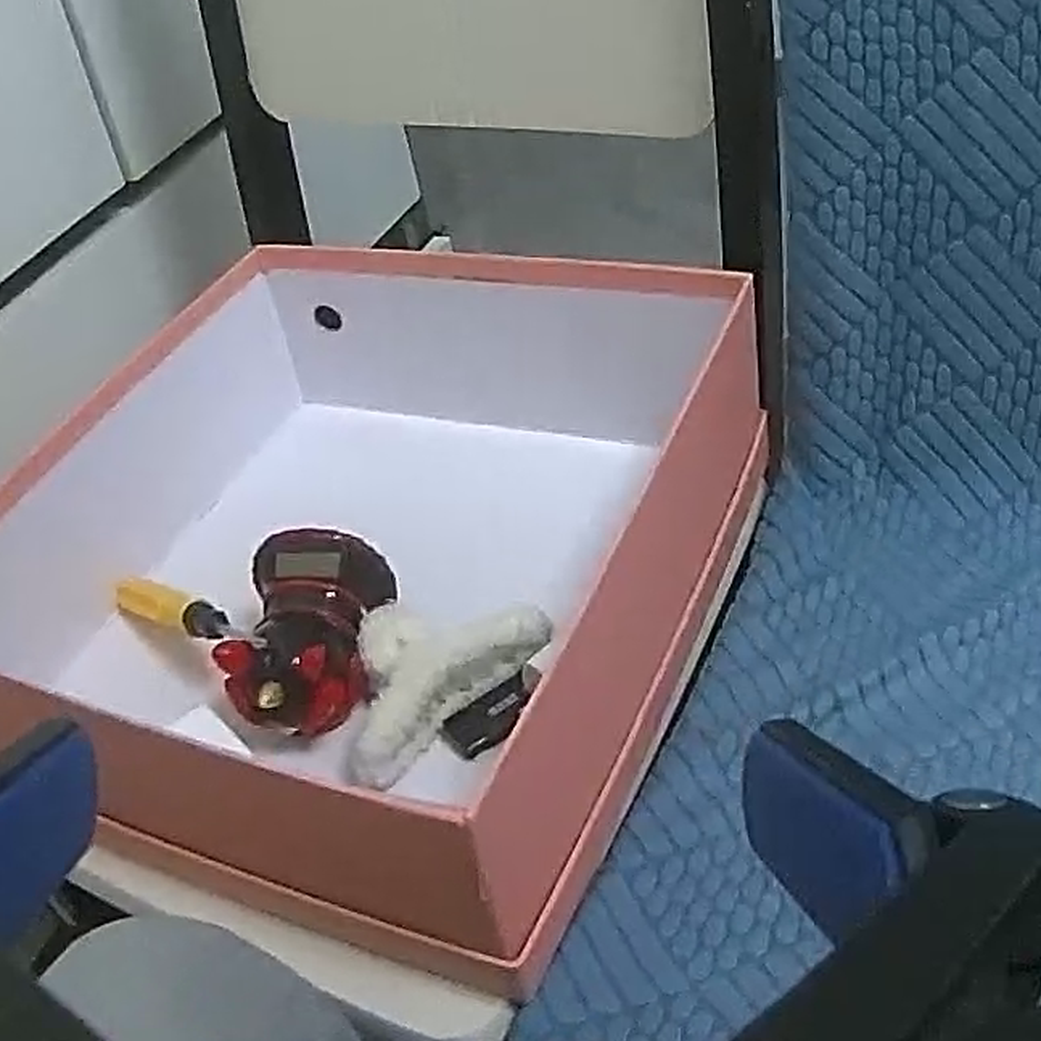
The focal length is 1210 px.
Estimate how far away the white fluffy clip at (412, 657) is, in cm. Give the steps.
Actual size ≈ 6.0 cm
Endpoints: (372, 613), (460, 709)
Apparent size = √((460 − 372)² + (709 − 613)²) = 130 px
Distance from the camera = focal length × actual size / apparent size = 1210 × 6.0 / 130 = 55.8 cm
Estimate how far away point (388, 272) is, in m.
0.679
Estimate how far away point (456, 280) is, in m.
0.658
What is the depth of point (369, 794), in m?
0.375
